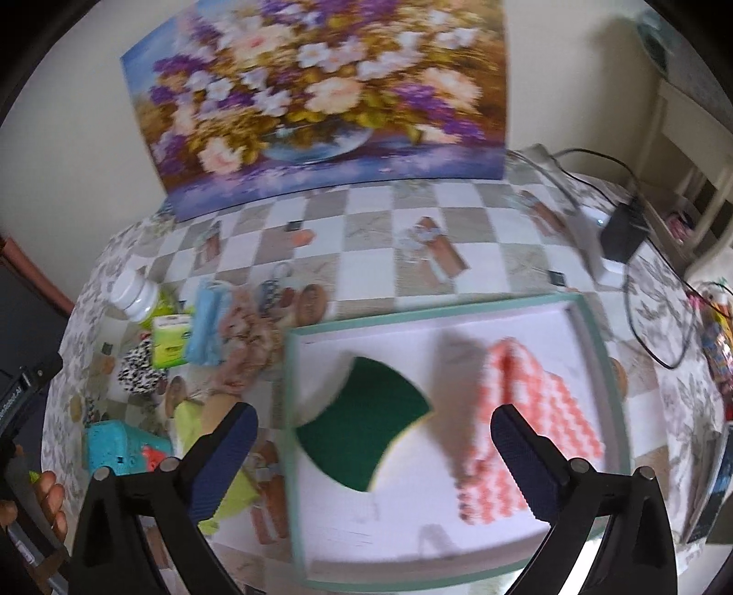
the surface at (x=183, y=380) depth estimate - 0.28 m
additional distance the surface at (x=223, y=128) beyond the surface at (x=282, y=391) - 0.05 m
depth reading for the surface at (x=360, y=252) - 0.32 m
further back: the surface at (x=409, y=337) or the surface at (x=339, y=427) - the surface at (x=409, y=337)
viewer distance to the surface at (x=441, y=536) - 0.18 m
